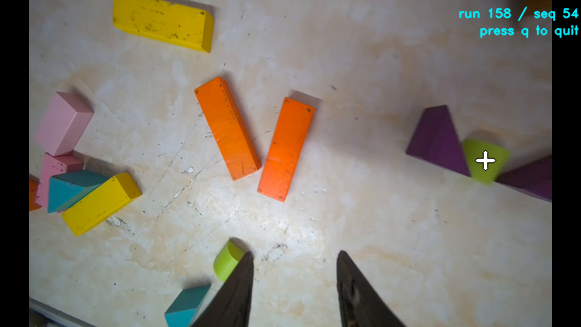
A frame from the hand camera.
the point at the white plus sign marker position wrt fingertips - right 6.6 in; up 0.7 in; forward 3.2 in
